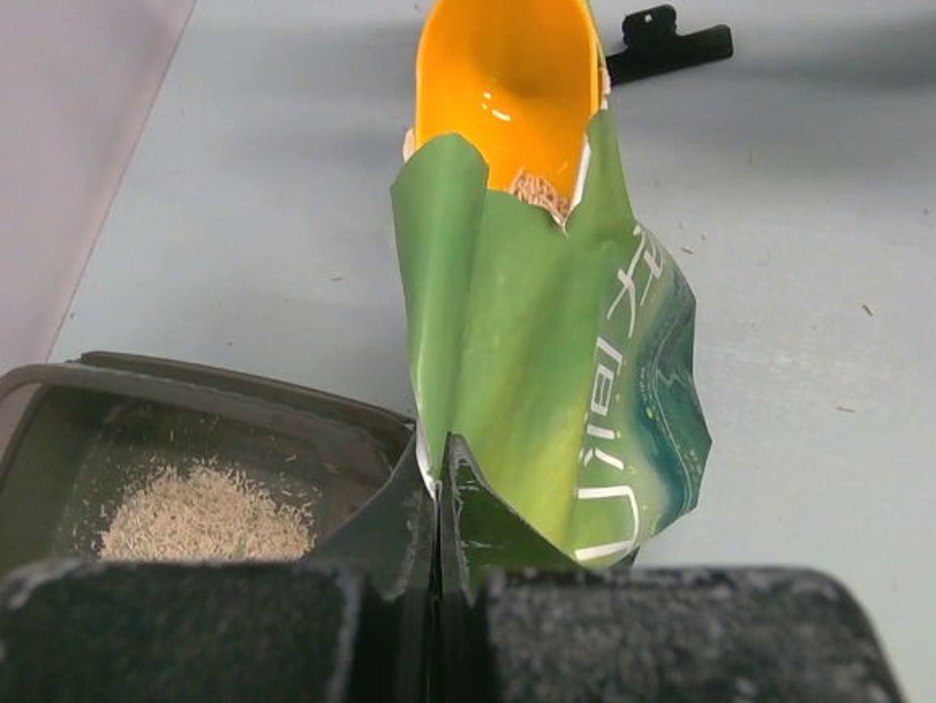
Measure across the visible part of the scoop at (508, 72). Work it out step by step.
Real span ≈ 6.5 cm
Opposite edges: (416, 64), (600, 81)
Span in the image = √((600 − 416)² + (81 − 64)²) = 185 px
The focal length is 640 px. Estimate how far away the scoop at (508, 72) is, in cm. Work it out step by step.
Depth = focal length × real span / span in the image = 640 × 6.5 / 185 = 22.5 cm
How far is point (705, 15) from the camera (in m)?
0.445
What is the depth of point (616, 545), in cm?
21.3
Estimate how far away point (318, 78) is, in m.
0.545
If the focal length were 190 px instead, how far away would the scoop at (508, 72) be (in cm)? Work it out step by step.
Depth = focal length × real span / span in the image = 190 × 6.5 / 185 = 6.7 cm
